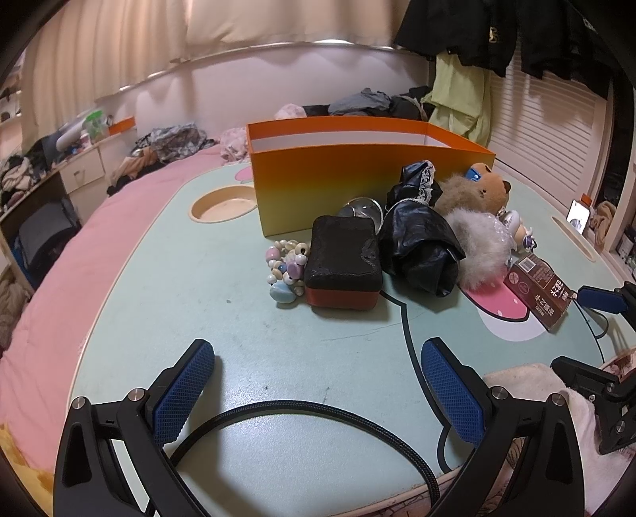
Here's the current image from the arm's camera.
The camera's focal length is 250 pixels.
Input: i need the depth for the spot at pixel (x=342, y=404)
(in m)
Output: The camera is 0.093 metres from the spot at pixel (x=342, y=404).
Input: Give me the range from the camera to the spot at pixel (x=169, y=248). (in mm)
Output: That's 176 millimetres.
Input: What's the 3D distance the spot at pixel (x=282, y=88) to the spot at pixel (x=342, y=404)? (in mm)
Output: Estimated: 1467 millimetres.
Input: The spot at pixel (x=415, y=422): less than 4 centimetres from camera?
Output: nope
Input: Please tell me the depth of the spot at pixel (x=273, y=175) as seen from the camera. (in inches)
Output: It's about 5.9 inches away.
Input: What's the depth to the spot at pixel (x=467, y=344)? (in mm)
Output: It's about 110 millimetres away.
